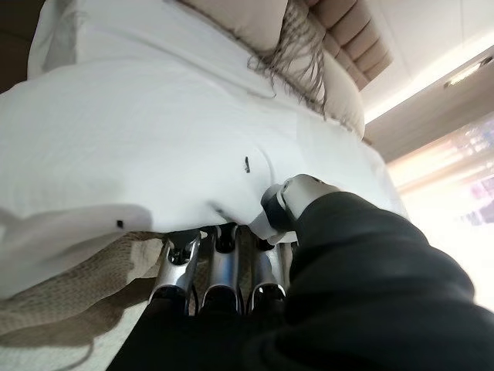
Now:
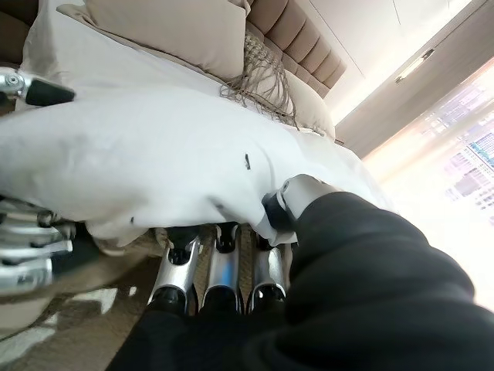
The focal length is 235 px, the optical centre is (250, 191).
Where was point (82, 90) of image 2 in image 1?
[95, 33]
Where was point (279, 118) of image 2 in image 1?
[306, 104]
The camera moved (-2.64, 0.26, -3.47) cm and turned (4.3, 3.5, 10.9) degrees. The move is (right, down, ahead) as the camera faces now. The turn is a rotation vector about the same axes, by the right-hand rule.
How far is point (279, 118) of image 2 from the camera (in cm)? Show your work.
In image 1: (306, 104)
Lens distortion: small
Without the rotation = (306, 104) rotated by (-4.3, -3.5, -10.9) degrees = (275, 117)
Shift in x = 275 - 279 = -4 px, too small to triangulate
Depth by eye ≈ 124.5 cm
